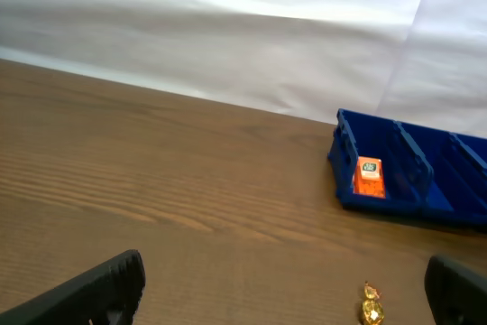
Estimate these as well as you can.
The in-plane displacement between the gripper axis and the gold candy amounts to 7.7 cm right and 15.9 cm down.
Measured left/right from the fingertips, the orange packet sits 10.1 cm right.
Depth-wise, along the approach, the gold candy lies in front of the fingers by 10.9 cm.
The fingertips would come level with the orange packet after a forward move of 26.9 cm.
